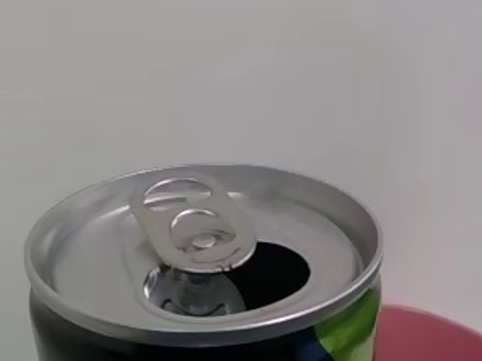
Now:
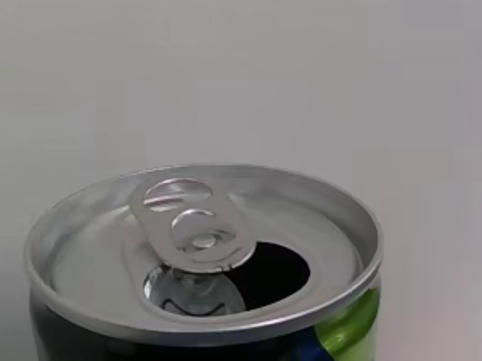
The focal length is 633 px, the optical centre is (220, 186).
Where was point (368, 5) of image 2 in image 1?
[341, 44]
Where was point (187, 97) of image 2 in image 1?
[248, 82]
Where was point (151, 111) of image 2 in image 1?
[231, 87]
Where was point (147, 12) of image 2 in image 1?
[233, 39]
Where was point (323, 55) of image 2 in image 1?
[317, 69]
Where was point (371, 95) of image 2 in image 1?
[344, 95]
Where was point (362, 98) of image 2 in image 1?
[338, 96]
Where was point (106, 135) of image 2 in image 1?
[210, 97]
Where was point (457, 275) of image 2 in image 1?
[407, 230]
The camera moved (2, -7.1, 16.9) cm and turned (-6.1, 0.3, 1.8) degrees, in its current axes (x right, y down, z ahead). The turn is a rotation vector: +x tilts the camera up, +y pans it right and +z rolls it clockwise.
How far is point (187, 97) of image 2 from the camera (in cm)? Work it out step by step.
Match in image 1: (248, 82)
Lens distortion: small
Corrected for the turn = (248, 82) rotated by (6.1, -0.3, -1.8) degrees = (241, 11)
Shift in y = 11 - 97 = -86 px
Pixels from centre = 11 - 186 = -175 px
Depth = (focal length · move down - pixels from centre · move ahead) / shift = (633 · (-7.1) - (-175) · 16.9) / (-86) = (-4494.3 - (-2957.5)) / (-86) = -1536.8 / (-86) = 17.9 cm
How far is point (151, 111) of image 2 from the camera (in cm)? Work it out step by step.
Match in image 1: (231, 87)
Lens distortion: small
Corrected for the turn = (231, 87) rotated by (6.1, -0.3, -1.8) degrees = (224, 16)
Shift in y = 16 - 111 = -95 px
Pixels from centre = 16 - 186 = -170 px
Depth = (focal length · move down - pixels from centre · move ahead) / shift = (633 · (-7.1) - (-170) · 16.9) / (-95) = (-4494.3 - (-2873)) / (-95) = -1621.3 / (-95) = 17.1 cm
